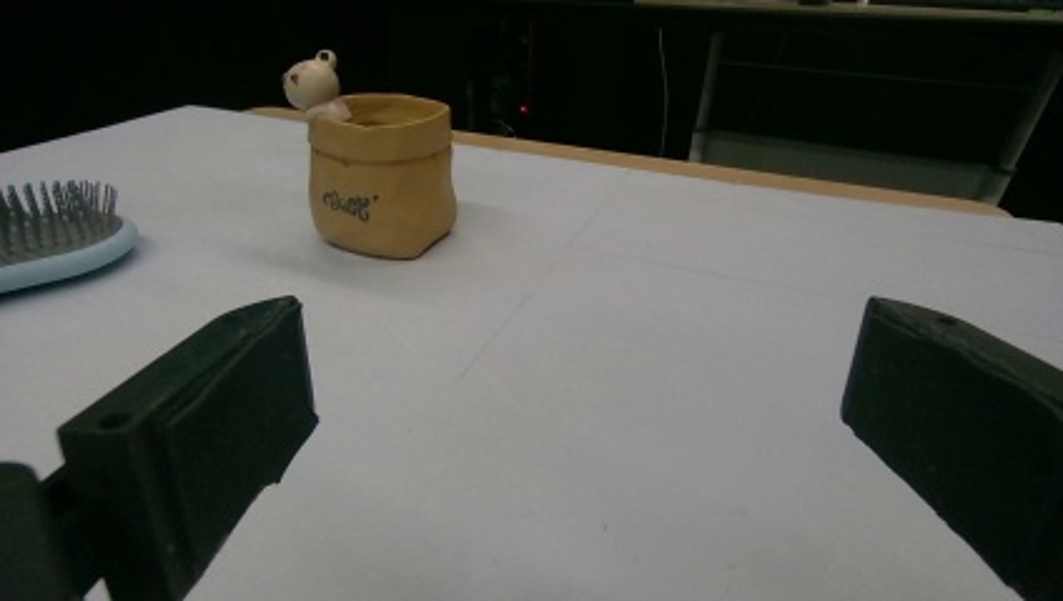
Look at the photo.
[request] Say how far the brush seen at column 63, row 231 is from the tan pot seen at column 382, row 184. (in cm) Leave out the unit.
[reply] 17.6
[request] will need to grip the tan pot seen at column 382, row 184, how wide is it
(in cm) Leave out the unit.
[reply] 7.6
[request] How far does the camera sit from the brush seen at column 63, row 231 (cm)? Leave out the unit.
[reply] 29.1
